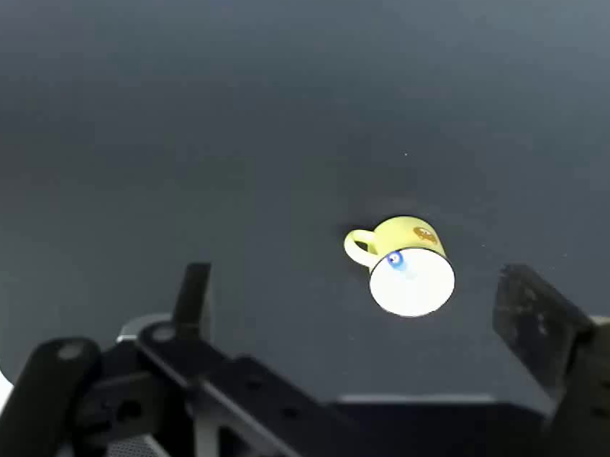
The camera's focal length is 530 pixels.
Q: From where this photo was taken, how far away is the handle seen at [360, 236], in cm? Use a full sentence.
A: In this image, the depth of the handle seen at [360, 236] is roughly 64.3 cm.
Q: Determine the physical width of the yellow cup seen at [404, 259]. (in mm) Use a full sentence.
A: The breadth of the yellow cup seen at [404, 259] is about 91 mm.
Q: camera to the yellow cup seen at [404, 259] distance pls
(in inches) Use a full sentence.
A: Along the camera's viewing axis, the yellow cup seen at [404, 259] is 22.7 in out.
